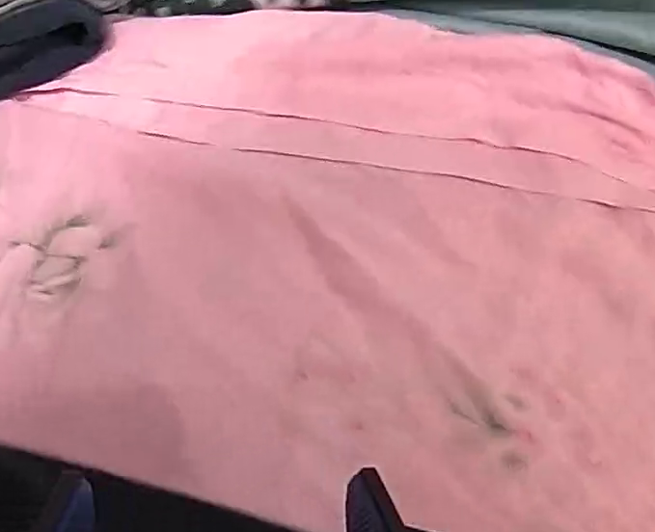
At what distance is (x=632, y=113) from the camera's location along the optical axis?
26.1 cm

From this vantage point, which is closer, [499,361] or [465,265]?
[499,361]

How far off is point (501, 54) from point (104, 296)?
21.1 cm

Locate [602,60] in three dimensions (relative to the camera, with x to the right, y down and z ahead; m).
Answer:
(0.139, -0.103, 0.261)

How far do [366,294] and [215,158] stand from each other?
0.091 metres

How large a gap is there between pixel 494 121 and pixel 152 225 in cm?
15.9

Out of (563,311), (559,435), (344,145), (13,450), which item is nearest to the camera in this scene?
(13,450)

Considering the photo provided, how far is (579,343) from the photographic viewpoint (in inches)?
8.19

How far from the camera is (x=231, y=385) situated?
191 mm

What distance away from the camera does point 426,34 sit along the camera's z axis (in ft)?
0.902

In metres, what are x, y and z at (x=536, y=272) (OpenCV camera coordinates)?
(0.083, 0.001, 0.226)

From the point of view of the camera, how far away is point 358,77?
0.269 meters

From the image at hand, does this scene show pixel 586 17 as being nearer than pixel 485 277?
No

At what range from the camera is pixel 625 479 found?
17.9 centimetres

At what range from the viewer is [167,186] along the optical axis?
0.790 ft

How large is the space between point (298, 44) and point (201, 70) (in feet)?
0.160

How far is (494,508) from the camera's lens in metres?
0.171

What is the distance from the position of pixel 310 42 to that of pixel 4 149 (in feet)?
0.516

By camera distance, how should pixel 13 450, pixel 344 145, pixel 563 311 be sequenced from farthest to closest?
pixel 344 145 > pixel 563 311 > pixel 13 450

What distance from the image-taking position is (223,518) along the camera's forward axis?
0.509ft

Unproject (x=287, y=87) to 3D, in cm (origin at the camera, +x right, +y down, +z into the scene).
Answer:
(-1.6, -8.4, 27.0)

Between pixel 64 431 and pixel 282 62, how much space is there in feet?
0.630

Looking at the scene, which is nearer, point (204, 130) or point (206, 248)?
point (206, 248)
